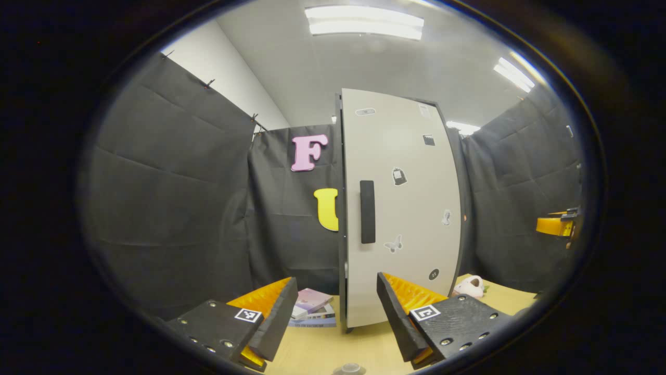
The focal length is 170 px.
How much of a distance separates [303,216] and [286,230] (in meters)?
0.155

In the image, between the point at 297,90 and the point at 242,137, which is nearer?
the point at 242,137

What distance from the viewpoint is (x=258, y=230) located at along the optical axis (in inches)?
40.04

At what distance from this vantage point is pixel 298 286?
0.903 meters

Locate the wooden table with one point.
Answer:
(333, 349)

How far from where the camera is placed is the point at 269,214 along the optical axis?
40.64 inches

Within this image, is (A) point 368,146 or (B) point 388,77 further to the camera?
(B) point 388,77

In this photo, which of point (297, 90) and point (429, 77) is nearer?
point (429, 77)

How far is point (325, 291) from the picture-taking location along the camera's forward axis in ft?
2.889

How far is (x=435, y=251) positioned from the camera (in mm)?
387

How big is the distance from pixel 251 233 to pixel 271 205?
25.8 centimetres

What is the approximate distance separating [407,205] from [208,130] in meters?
1.094

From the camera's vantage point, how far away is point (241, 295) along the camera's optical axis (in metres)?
0.739

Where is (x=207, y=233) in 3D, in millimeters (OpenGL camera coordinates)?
(-677, -266, -689)

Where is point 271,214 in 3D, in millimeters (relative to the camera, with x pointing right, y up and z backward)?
(-404, -187, -1036)

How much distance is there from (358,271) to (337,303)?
442 mm

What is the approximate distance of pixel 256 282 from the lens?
2.957 ft

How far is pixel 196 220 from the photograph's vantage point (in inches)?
24.79
